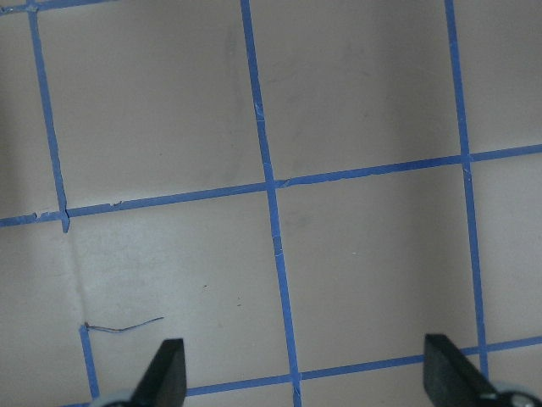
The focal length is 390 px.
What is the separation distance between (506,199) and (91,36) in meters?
0.528

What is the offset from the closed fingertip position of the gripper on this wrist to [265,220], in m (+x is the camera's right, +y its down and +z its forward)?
(-0.024, -0.037, 0.311)

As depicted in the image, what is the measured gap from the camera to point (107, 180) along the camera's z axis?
46.1cm

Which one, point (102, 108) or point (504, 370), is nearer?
point (102, 108)

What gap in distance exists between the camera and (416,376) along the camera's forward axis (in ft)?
1.611

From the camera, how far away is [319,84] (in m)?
0.460

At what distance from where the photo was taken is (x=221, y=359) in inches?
18.97

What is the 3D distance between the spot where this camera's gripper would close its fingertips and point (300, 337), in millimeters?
342

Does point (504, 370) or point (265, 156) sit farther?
point (504, 370)

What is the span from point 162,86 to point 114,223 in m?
0.171

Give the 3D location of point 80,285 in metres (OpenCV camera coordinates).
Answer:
(-0.234, 0.101, 0.469)

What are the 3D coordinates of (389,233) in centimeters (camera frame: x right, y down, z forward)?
(13.8, 4.0, 47.7)

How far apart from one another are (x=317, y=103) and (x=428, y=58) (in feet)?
0.466

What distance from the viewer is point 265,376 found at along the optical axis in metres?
0.485

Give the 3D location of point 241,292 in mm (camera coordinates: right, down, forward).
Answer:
(-42, 112, 476)

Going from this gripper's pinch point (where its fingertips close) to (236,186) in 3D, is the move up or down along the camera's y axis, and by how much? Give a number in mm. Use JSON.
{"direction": "up", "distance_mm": 77}

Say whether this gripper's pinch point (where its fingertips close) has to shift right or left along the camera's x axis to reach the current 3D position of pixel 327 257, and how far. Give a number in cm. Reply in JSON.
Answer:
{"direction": "right", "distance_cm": 5.1}

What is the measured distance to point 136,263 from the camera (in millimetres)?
470

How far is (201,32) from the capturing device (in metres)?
0.451

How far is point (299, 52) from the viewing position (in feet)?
1.497

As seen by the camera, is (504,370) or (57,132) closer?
(57,132)

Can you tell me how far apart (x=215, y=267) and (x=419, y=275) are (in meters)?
0.250

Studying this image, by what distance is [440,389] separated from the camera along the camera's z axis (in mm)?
131

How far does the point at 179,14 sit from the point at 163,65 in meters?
0.060

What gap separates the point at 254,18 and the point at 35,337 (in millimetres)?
462
